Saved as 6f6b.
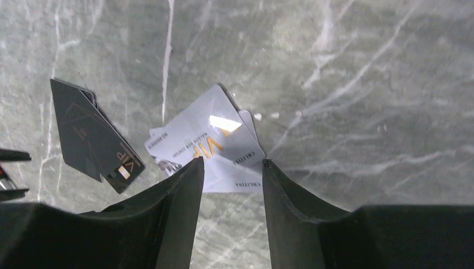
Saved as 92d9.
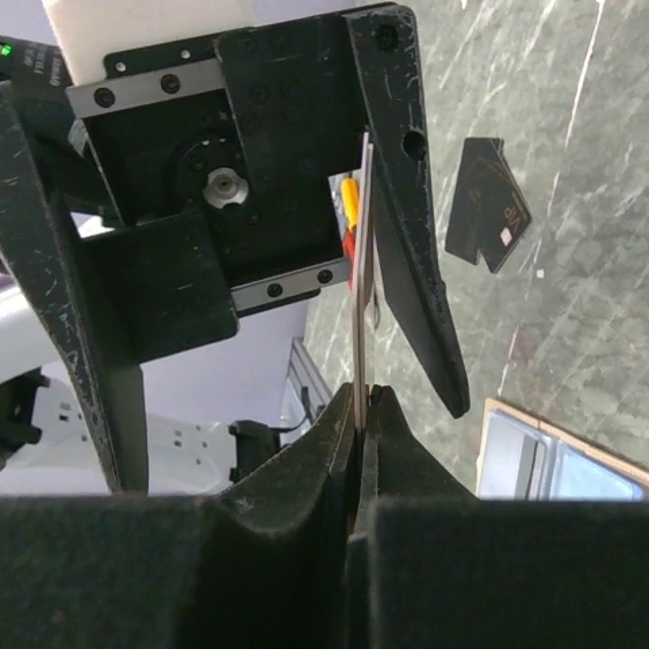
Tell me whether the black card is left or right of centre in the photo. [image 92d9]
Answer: right
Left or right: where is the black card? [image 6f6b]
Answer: left
